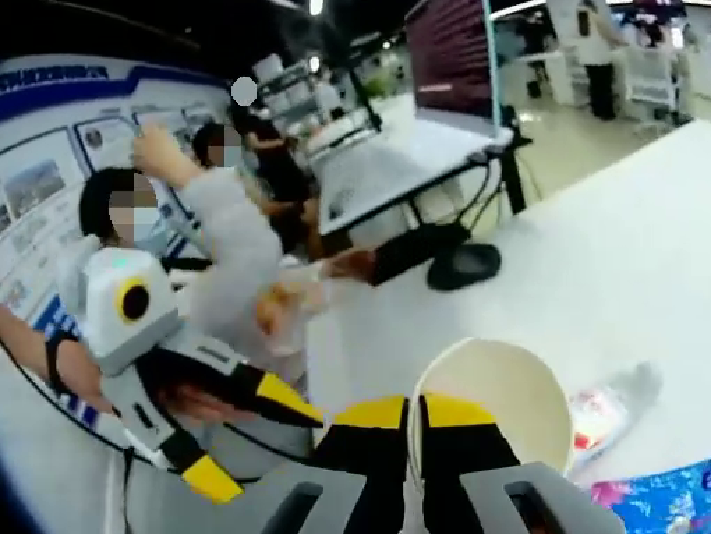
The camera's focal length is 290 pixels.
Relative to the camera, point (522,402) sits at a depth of 9.6 centimetres.
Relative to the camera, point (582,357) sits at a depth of 20.2 centimetres.
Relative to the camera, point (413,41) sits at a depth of 45.1 centimetres.
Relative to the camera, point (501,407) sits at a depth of 10.0 centimetres.
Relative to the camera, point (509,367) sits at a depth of 10.2 centimetres.
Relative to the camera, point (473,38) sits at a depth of 25.6 centimetres.
